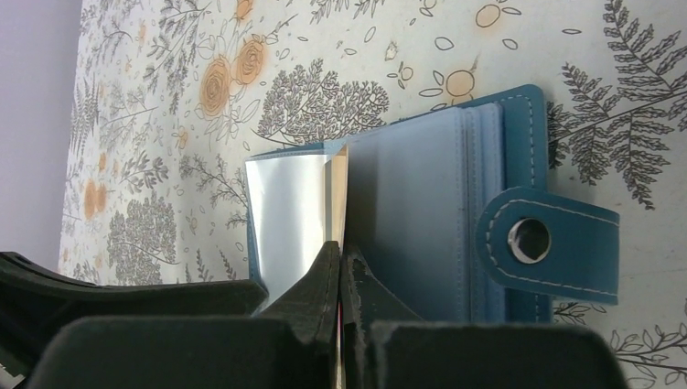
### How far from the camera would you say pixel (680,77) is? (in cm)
The depth is 10.2 cm.

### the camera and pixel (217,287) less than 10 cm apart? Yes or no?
no

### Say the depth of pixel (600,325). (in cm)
Roughly 10.9 cm.

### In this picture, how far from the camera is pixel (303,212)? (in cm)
I'd estimate 18.5 cm.

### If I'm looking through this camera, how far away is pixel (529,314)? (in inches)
Roughly 4.6 in.

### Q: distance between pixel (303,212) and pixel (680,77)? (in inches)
Close to 5.5 in.

